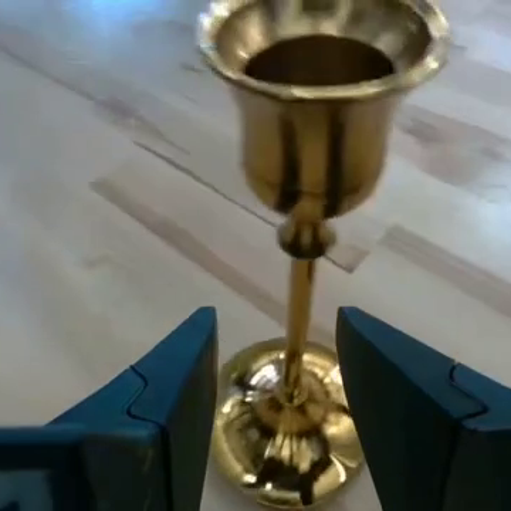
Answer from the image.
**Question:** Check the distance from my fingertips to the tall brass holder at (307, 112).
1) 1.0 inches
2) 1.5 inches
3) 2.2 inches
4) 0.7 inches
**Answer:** 3

